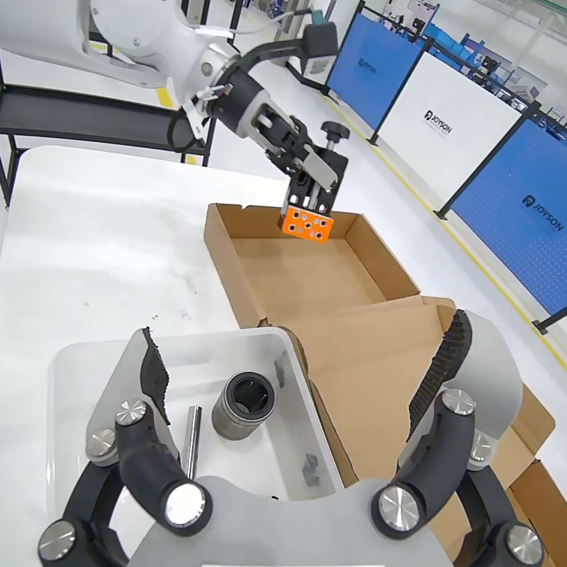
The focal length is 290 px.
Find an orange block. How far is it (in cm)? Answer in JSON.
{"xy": [309, 225], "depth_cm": 35.5}
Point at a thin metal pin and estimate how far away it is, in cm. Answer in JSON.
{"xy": [192, 440], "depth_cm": 29.7}
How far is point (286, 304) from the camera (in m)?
0.456
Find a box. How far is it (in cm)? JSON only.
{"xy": [370, 354], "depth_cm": 39.4}
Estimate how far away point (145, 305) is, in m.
0.366
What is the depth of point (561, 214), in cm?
230.0
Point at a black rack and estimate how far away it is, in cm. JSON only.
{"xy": [80, 117], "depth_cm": 105.5}
